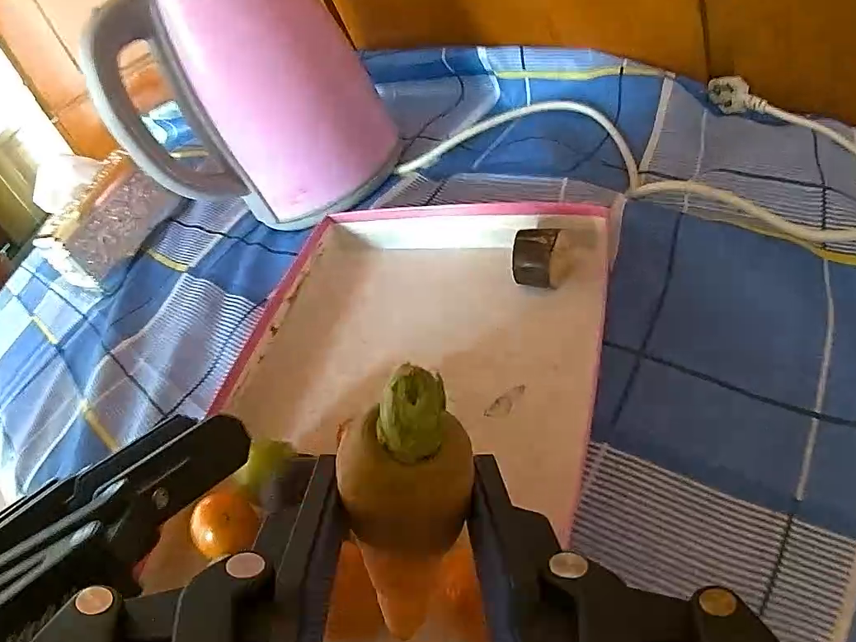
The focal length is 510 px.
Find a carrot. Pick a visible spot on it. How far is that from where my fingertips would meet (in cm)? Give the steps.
Where the fingertips would meet: pixel (408, 472), depth ≈ 12.9 cm
Carrot: pixel (404, 458), depth ≈ 10.1 cm
Forward = object depth − fingertip depth = 10.1 − 12.9 = -2.8 cm
Right of the fingertips ≈ -0.1 cm
Down from the fingertips ≈ -1.1 cm
Distance = √(forward² + right² + down²) = √((-2.8)² + (-0.1)² + (-1.1)²) = 3.0 cm
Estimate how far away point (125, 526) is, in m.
0.103
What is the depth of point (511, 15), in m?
0.385
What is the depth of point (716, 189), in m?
0.235
